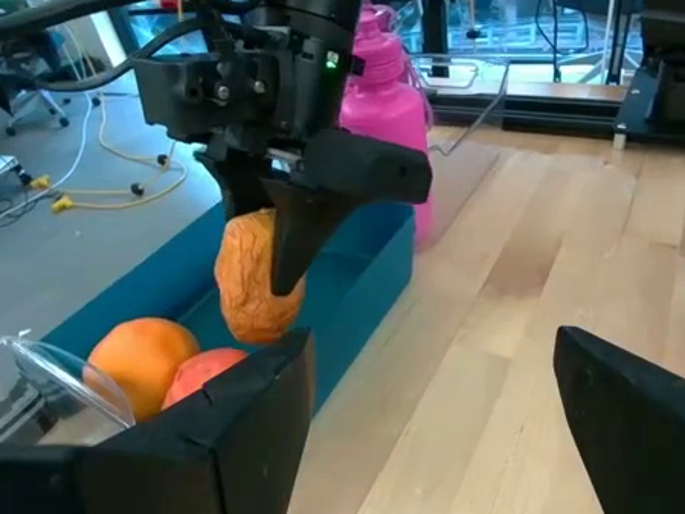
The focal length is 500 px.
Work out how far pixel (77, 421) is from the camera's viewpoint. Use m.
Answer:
0.363
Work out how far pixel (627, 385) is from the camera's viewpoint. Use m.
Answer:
0.074
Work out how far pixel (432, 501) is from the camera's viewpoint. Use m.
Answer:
0.287
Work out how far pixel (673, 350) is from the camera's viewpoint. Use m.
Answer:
0.335
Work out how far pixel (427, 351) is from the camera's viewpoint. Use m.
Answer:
0.377
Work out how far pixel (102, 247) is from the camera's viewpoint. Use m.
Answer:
2.241
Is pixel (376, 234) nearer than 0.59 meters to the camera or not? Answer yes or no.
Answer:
Yes.
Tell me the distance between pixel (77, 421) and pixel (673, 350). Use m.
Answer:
0.429
